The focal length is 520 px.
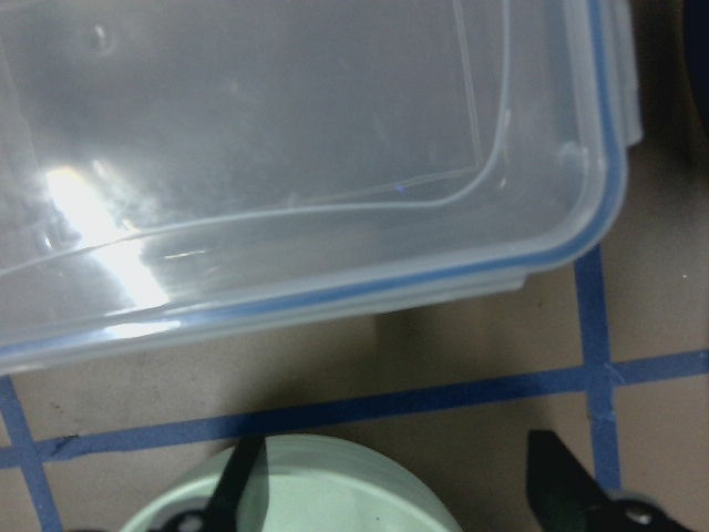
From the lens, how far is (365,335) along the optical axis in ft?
0.659

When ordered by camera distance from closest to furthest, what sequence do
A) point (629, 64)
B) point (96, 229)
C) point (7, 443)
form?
point (629, 64)
point (96, 229)
point (7, 443)

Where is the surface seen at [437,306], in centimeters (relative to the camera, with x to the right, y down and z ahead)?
(3.1, 1.5, 19.7)

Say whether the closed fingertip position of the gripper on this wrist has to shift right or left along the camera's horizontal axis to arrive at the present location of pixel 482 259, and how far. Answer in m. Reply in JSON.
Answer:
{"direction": "right", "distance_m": 0.034}

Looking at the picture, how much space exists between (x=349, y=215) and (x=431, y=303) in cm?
4.6

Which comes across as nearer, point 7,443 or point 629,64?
point 629,64

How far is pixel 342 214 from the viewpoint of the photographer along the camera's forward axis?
19.1 centimetres

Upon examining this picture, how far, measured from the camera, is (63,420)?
21.7cm

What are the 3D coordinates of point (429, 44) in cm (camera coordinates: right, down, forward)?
(2.5, -7.6, 17.7)

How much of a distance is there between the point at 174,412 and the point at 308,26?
159mm

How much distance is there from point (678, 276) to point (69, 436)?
0.252 meters

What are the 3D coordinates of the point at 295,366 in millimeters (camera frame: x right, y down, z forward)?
(-24, 40, 205)

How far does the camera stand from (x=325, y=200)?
191 mm

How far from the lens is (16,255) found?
20.2 centimetres

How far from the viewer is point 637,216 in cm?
18.6

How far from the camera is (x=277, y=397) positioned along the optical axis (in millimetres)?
208

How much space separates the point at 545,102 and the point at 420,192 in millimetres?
52

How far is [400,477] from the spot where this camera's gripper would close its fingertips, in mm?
16

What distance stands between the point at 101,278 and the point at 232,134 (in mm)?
77

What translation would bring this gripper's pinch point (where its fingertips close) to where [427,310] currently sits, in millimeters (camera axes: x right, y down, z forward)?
(15, -40, 37)

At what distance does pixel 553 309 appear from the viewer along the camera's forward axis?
0.639ft

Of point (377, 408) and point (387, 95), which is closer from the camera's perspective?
point (387, 95)

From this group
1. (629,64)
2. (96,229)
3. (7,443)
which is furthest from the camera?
(7,443)

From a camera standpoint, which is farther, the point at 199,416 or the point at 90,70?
the point at 199,416

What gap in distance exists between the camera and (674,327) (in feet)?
0.635

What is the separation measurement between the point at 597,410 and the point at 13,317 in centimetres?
23.6

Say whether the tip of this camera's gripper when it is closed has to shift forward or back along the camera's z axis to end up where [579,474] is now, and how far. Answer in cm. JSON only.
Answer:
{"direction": "back", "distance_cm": 3.8}
